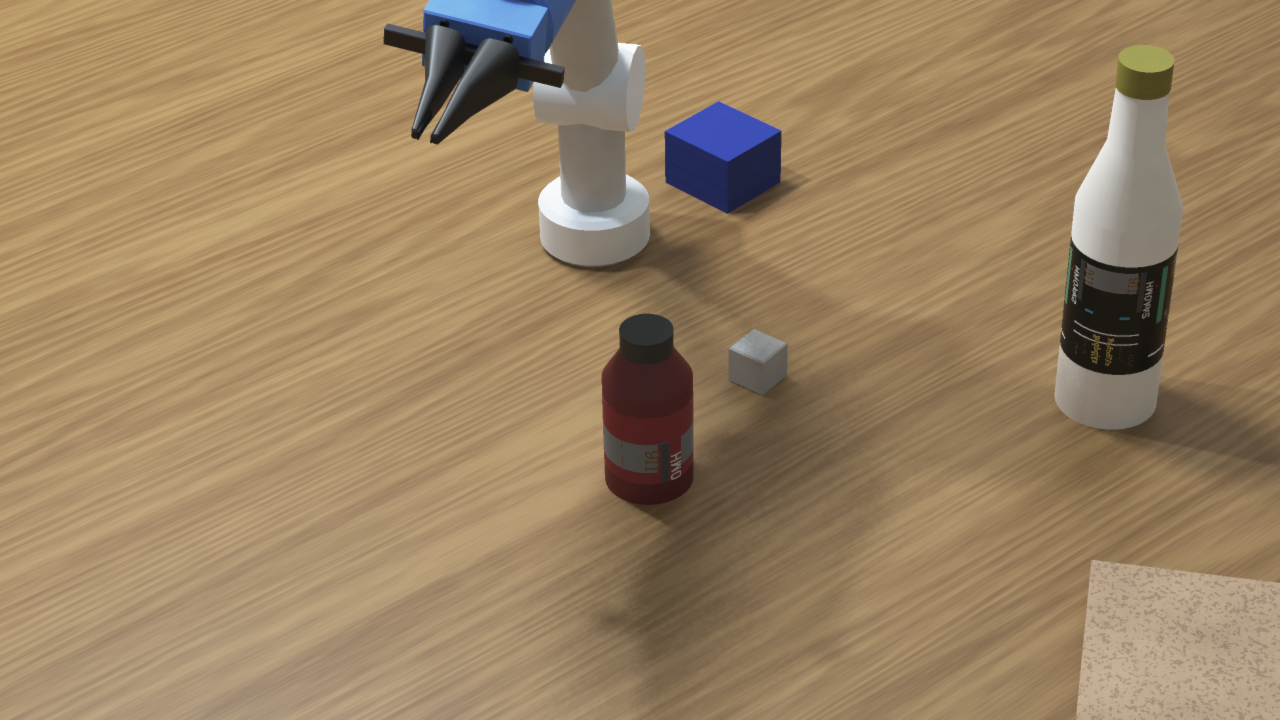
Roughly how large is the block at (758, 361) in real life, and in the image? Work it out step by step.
Actual size ≈ 4.0 cm
Edge pixels: (729, 349), (786, 374)
Apparent size = sqrt((786 - 729)^2 + (374 - 349)^2) = 62 px
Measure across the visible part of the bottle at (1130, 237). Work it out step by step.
Actual size ≈ 5.8 cm
Edge pixels: (1072, 230), (1177, 243)
Apparent size = sqrt((1177 - 1072)^2 + (243 - 230)^2) = 106 px
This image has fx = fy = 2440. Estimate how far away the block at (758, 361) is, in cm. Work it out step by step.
Distance from the camera = focal length * actual size / apparent size = 2440 * 4.0 / 62 = 157.4 cm
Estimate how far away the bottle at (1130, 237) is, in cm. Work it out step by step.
Distance from the camera = focal length * actual size / apparent size = 2440 * 5.8 / 106 = 133.5 cm
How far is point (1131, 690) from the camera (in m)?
1.230
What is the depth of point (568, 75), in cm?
149.7
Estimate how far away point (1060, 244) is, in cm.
158.9
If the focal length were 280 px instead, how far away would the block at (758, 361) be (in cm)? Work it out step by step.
Distance from the camera = focal length * actual size / apparent size = 280 * 4.0 / 62 = 18.1 cm
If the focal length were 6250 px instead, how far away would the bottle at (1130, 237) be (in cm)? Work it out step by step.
Distance from the camera = focal length * actual size / apparent size = 6250 * 5.8 / 106 = 342.0 cm
